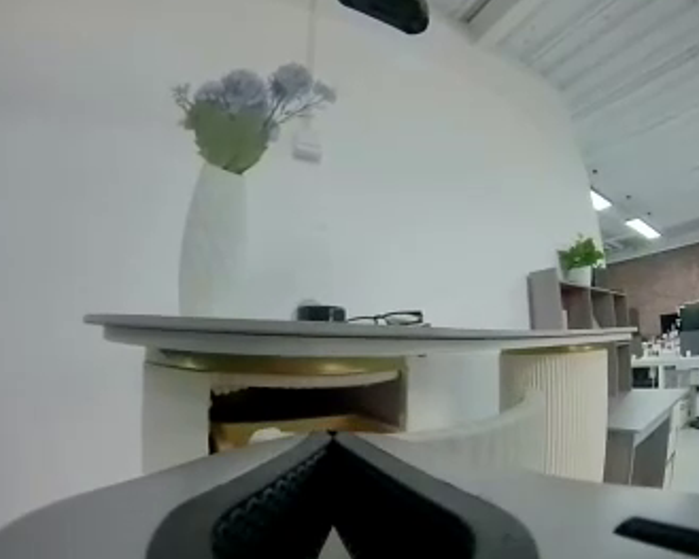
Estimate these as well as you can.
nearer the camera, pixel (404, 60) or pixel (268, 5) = pixel (268, 5)
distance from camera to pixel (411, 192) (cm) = 107
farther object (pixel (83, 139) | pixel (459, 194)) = pixel (459, 194)
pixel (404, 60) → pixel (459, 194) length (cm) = 60
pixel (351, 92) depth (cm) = 102
